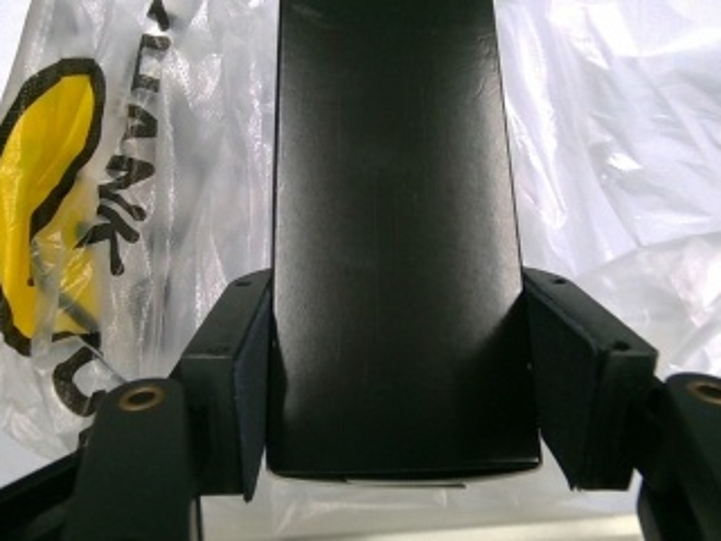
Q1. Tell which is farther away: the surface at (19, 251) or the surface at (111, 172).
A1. surface at (111, 172)

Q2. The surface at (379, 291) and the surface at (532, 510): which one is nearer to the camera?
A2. surface at (379, 291)

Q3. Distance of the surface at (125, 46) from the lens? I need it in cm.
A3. 19.8

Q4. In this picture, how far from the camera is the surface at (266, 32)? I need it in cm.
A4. 22.0

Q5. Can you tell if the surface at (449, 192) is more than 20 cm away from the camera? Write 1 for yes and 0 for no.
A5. 0

